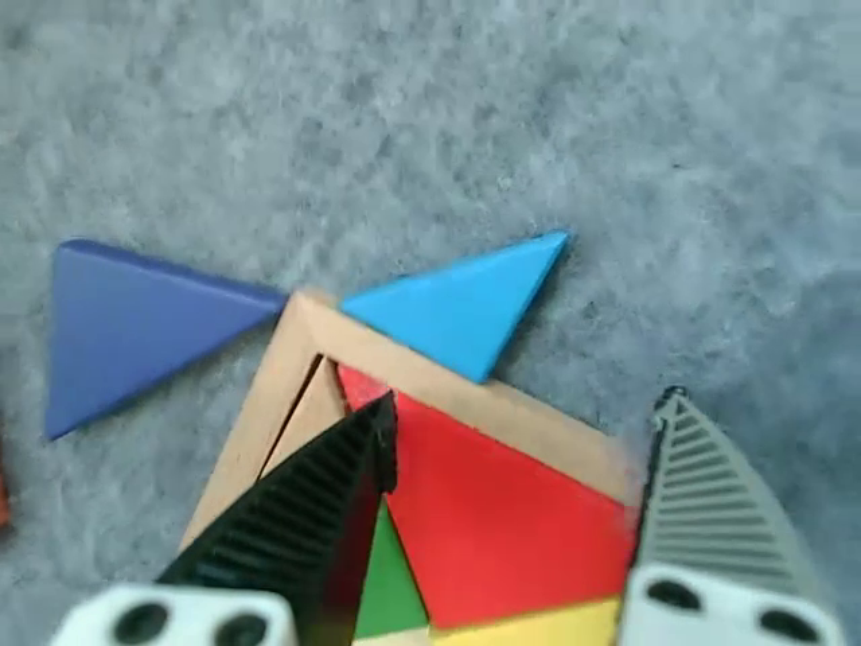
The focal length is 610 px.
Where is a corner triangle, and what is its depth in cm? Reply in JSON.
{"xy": [128, 330], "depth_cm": 12.6}
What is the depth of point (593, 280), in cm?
12.4
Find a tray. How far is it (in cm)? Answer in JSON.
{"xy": [289, 370], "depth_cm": 12.7}
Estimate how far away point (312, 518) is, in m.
0.093
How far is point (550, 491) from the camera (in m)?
0.129
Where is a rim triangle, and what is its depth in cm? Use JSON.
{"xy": [458, 303], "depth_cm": 12.0}
